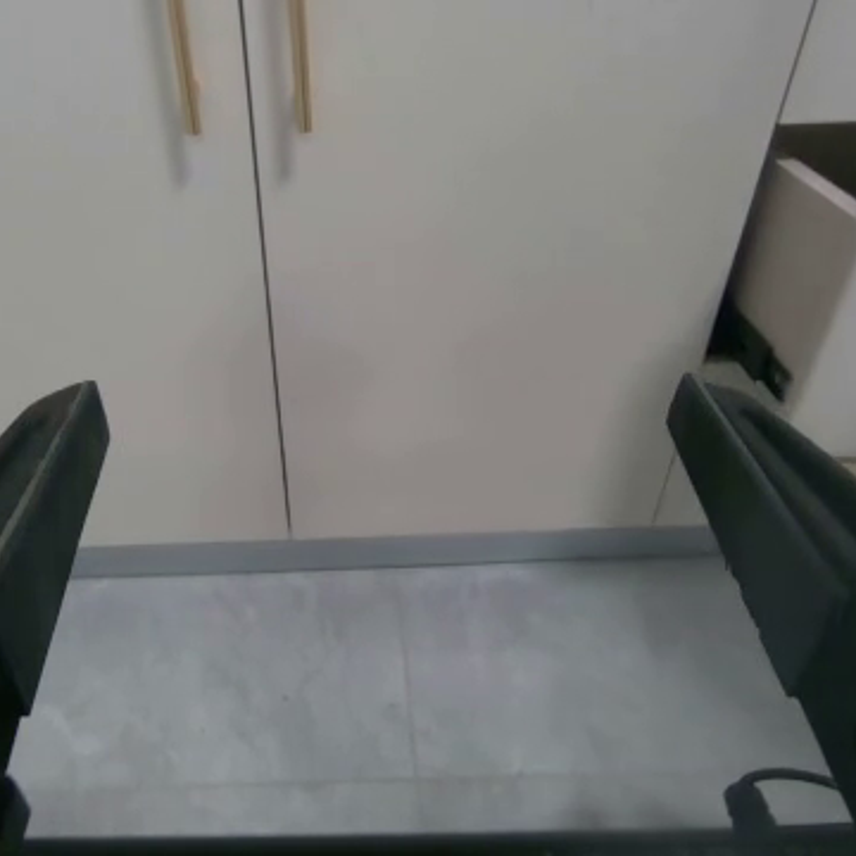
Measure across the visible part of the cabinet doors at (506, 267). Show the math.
True size ≈ 40.9 cm
Endpoints: (267, 267), (726, 267)
Size in the image = 726 - 267 = 459 px
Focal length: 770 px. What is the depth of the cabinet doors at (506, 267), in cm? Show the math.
Depth = focal length · true size / size in the image = 770 · 40.9 / 459 = 68.6 cm
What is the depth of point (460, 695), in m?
0.848
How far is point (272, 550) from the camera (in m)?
0.960
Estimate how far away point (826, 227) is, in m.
0.582
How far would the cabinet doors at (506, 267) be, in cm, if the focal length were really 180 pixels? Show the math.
Depth = focal length · true size / size in the image = 180 · 40.9 / 459 = 16.0 cm
